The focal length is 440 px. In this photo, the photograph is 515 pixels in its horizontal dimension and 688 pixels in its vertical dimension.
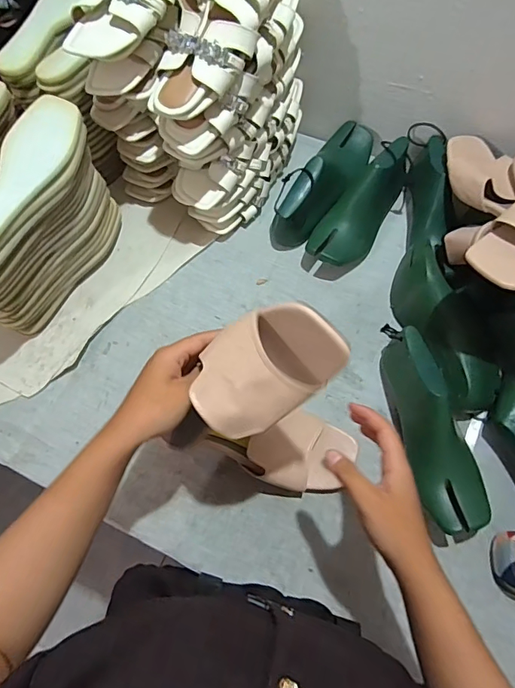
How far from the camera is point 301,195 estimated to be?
634 millimetres

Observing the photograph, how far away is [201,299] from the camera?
25.92 inches

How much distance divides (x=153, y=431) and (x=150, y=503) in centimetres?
22.2

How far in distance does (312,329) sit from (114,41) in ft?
1.306

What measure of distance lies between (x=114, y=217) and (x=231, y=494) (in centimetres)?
43.2

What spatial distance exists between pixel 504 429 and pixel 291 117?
51.1cm

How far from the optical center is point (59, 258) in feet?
1.872

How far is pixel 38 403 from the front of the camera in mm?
588

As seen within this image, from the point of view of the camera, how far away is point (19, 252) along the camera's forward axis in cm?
49.0

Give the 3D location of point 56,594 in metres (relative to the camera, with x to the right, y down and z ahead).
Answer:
(-0.161, 0.199, 0.358)

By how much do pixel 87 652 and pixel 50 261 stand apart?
1.508 feet

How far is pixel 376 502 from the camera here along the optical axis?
1.235 ft

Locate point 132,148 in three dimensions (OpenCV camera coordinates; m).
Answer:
(-0.179, -0.282, 0.607)

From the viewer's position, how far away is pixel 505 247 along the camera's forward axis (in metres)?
0.469

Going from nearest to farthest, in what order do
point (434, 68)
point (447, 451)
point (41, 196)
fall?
point (41, 196) → point (447, 451) → point (434, 68)

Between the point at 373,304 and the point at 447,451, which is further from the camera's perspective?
the point at 373,304

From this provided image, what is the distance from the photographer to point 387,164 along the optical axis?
62.6cm

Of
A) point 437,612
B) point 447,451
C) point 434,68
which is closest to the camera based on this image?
point 437,612

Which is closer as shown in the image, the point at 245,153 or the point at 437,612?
the point at 437,612

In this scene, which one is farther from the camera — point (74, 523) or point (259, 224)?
point (259, 224)

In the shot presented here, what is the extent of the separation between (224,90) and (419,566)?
50.0 cm

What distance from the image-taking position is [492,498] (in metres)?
0.556

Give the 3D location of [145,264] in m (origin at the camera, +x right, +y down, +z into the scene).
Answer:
(-0.174, -0.123, 0.666)
